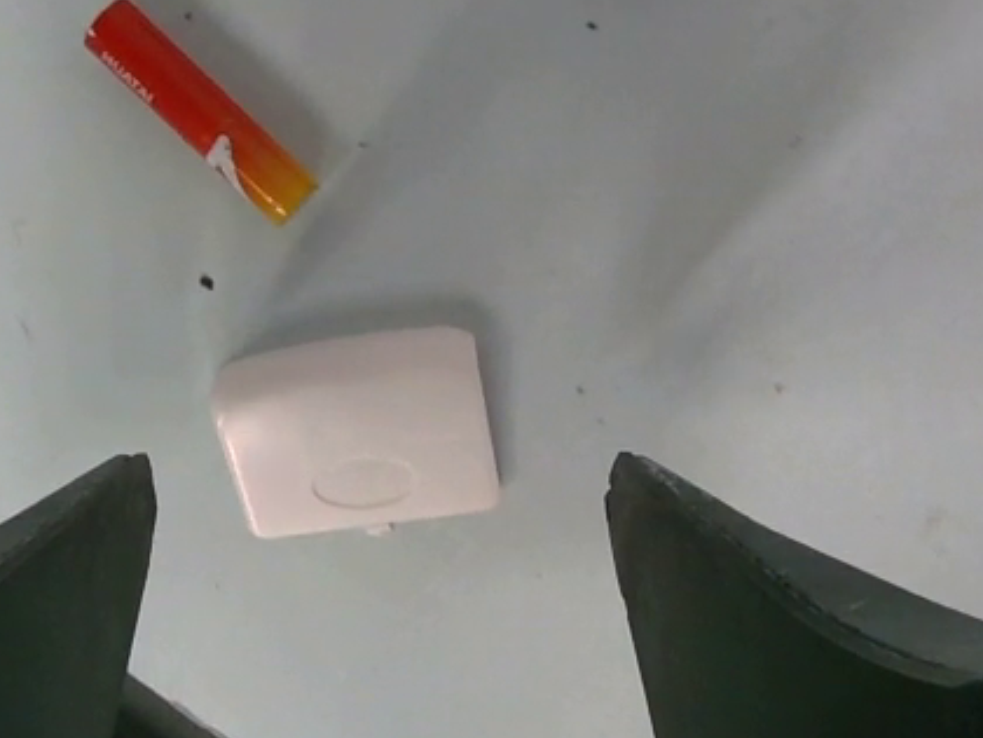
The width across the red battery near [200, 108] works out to 0.4 inches.
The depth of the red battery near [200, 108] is 5.9 inches.
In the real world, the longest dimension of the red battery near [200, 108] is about 1.7 inches.
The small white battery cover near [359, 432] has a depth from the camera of 6.8 inches.
